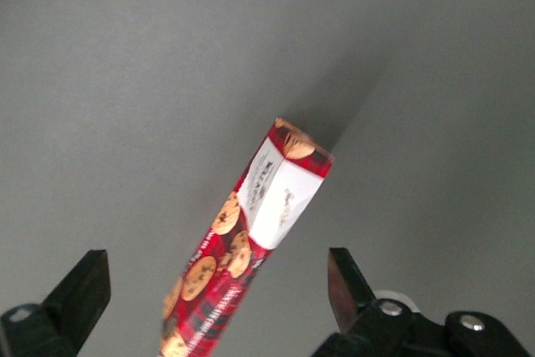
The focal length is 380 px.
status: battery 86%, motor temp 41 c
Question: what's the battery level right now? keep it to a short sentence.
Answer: the battery is at 86%.

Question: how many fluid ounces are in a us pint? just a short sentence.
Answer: there are 16 fluid ounces in a us pint.

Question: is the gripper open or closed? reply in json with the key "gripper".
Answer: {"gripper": "open"}

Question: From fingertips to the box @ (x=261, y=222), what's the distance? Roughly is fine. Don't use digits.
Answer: Sixteen centimetres.

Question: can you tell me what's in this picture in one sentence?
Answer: a long red box with cookies printed on it lies on a plain grey surface, with two black gripper fingers at the bottom of the view.

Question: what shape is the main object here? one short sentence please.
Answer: it's long and narrow, like a stretched-out rectangular box.

